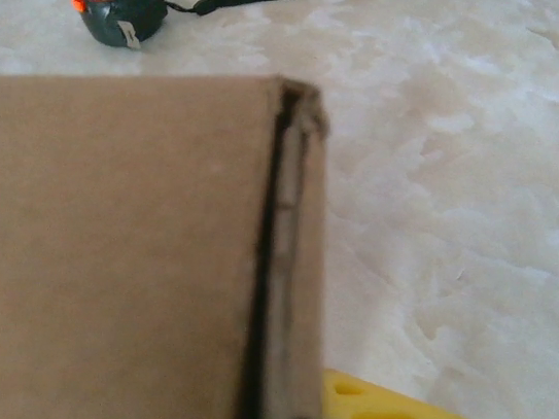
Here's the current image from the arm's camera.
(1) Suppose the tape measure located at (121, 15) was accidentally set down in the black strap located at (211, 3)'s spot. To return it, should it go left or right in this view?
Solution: Left
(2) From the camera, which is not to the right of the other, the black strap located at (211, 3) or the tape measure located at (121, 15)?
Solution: The tape measure
